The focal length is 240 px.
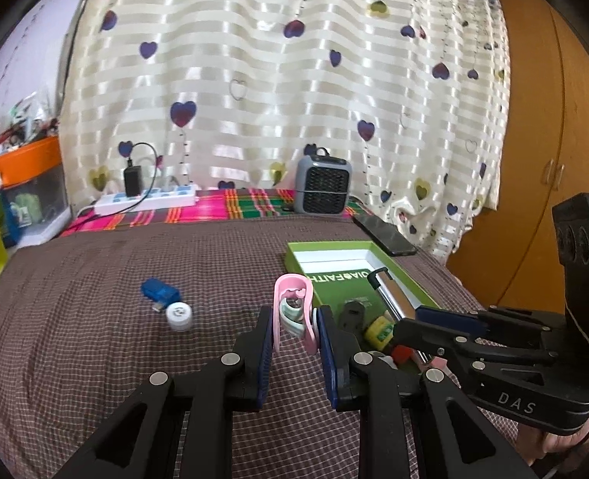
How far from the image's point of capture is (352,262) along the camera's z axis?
36.5 cm

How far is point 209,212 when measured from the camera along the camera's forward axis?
469 mm

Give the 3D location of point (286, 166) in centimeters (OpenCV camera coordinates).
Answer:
(-2.1, -19.2, 60.9)

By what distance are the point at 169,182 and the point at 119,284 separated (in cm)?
36.1

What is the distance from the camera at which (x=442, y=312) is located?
140 mm

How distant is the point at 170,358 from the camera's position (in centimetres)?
18.1

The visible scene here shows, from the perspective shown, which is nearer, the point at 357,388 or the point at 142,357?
the point at 357,388

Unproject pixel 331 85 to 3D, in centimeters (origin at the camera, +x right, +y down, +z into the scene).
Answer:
(9.5, -39.3, 51.1)

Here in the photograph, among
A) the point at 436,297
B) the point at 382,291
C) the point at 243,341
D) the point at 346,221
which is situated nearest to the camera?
the point at 243,341

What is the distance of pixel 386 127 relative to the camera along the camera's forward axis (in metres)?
0.61

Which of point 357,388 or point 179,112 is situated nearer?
point 357,388

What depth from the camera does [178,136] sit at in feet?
1.57

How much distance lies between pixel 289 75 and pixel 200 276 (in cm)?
51.7

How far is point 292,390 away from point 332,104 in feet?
2.02

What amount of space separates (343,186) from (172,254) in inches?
13.74

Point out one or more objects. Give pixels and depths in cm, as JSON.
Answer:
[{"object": "pink clip", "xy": [293, 312], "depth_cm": 11.4}, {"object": "green box", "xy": [365, 247], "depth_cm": 37.2}, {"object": "blue USB stick", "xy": [159, 291], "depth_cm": 23.7}, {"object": "white cap", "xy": [179, 316], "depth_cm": 20.8}]

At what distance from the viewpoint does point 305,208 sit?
48.1cm

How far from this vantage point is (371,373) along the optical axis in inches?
2.64
